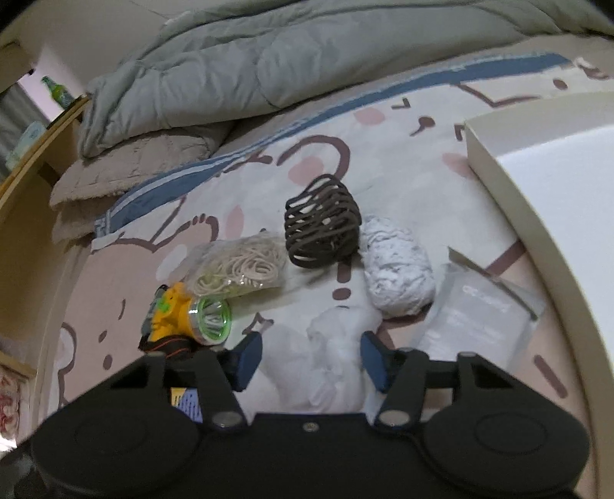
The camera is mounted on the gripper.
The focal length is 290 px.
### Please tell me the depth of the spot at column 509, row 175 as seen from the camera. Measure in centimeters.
Around 15.1 cm.

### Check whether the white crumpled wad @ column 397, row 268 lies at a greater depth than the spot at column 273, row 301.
No.

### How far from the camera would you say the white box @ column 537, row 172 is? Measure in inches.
Around 7.4 in.

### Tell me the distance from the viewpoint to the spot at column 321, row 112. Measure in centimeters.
Around 39.4 cm.

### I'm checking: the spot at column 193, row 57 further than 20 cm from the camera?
Yes.

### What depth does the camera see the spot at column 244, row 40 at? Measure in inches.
Around 17.5 in.

